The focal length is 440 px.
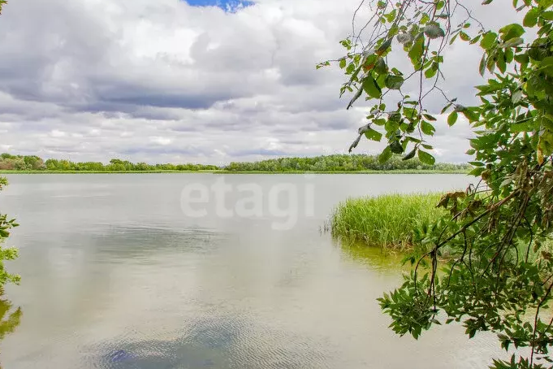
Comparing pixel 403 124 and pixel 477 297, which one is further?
pixel 477 297

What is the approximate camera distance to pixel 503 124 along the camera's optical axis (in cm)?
256

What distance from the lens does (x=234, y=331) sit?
5919mm

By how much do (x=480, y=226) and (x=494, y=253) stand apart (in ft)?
0.69

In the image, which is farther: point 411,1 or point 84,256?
point 84,256

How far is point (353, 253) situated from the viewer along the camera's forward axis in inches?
463

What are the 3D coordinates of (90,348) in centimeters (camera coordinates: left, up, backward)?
(225, -198, -511)

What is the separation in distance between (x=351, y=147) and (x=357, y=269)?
28.8 feet

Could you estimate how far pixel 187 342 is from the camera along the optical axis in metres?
5.42

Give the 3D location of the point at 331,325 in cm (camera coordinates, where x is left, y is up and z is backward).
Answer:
(-77, -201, -625)

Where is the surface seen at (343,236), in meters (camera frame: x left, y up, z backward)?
(-2.09, -1.67, -14.02)

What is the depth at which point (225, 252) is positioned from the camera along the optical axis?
11.6 meters

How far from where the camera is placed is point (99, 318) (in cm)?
620

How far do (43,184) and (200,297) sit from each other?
57557 mm

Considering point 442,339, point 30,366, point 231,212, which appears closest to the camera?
point 30,366

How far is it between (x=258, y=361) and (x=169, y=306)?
2486 millimetres

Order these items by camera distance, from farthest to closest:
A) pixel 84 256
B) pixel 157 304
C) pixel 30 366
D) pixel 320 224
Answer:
pixel 320 224 > pixel 84 256 > pixel 157 304 > pixel 30 366

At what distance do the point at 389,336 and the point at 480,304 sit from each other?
358cm

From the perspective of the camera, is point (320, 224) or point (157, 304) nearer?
point (157, 304)

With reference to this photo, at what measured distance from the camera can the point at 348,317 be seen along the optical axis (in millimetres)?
6612

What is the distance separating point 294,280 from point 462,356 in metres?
3.98

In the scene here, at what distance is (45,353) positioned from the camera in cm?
494

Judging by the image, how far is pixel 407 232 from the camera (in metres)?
12.1
